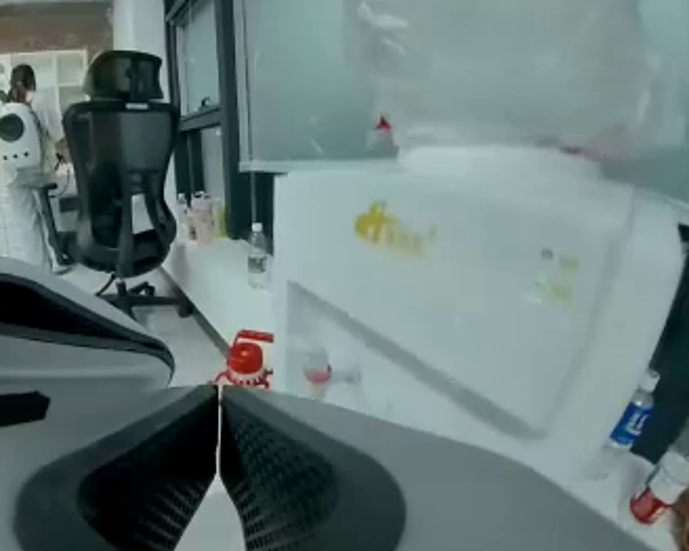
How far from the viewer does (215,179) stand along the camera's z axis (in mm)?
1931

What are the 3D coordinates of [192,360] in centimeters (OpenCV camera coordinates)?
(-62.4, 38.3, 123.5)

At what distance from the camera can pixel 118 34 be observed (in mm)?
1698

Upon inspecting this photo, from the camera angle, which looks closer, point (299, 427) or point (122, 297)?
point (299, 427)

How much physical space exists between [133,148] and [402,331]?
1.201 meters

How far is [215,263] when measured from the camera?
1255 mm

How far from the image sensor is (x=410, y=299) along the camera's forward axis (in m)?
0.208

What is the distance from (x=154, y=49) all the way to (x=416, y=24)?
7.695 feet

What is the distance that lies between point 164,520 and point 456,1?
11.75 inches

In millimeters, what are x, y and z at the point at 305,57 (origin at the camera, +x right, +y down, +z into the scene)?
(-93, -781, 1006)

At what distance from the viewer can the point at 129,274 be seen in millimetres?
1046

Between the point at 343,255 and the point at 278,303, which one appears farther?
the point at 278,303

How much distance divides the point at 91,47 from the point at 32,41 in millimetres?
577

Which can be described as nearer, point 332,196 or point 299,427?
point 299,427

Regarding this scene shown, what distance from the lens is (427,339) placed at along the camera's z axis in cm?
20.5

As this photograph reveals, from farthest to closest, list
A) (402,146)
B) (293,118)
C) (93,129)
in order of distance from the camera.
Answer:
(293,118) → (93,129) → (402,146)

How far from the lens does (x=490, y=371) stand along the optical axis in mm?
178

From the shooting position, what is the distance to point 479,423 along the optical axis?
225mm

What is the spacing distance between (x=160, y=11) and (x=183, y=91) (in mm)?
647

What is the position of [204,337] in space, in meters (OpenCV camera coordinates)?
(-0.634, 0.307, 1.383)

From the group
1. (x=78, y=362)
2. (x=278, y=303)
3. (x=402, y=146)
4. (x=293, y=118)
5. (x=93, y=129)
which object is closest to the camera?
(x=78, y=362)

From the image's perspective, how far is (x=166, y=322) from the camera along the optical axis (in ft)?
4.698

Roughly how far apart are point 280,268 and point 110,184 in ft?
3.436
